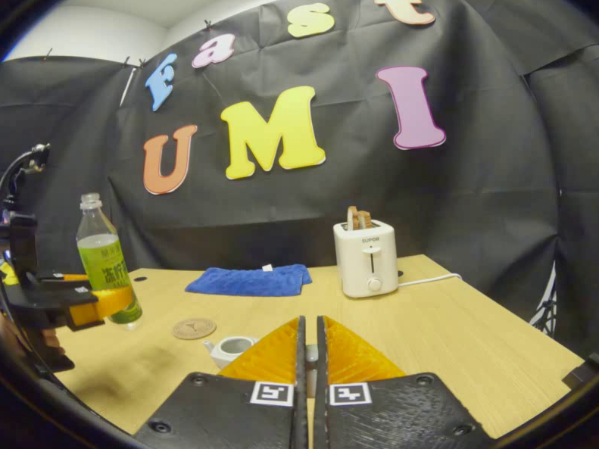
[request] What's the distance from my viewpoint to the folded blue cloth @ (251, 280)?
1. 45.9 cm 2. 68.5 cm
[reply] 2. 68.5 cm
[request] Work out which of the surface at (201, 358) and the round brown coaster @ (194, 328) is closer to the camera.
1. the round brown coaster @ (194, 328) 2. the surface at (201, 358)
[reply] 2. the surface at (201, 358)
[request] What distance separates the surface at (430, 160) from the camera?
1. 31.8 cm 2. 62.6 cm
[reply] 2. 62.6 cm
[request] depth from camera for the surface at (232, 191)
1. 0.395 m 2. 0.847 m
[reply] 2. 0.847 m
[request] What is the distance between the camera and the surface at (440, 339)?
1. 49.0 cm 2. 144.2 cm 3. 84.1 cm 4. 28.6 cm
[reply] 4. 28.6 cm
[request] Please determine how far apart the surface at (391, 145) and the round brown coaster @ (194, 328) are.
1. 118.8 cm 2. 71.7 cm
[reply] 2. 71.7 cm
